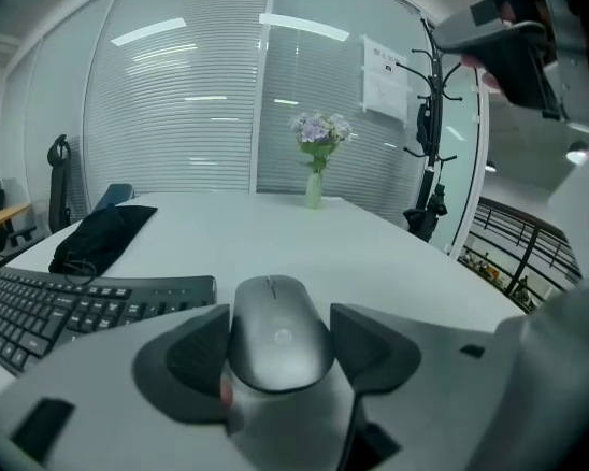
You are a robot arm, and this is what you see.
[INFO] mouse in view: Yes.
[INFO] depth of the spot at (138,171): 56.2 cm.
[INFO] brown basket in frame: No.
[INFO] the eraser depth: No eraser in view.
